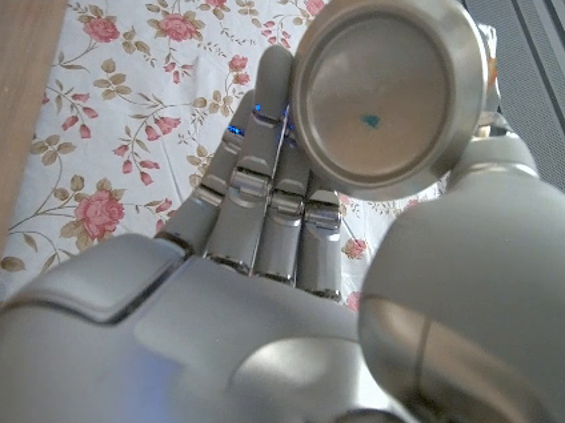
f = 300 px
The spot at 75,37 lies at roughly 46.8cm from the camera.
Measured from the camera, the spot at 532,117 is 115.5cm away.
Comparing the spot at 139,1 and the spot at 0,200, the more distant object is the spot at 139,1.
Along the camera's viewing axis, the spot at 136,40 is 49.9cm out.
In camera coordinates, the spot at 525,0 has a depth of 119.9cm.
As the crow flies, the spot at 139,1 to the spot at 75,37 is 12.6cm.
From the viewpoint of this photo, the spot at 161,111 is 47.9cm away.
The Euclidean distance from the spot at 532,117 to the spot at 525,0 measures 46.3cm.
